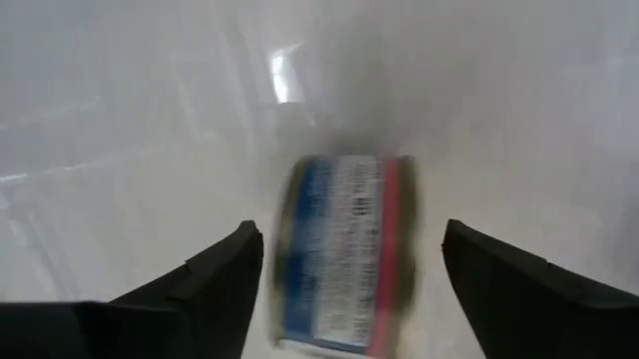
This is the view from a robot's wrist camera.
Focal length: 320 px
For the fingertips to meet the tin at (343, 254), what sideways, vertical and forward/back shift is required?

0.1 inches to the left, 0.1 inches down, 0.2 inches back

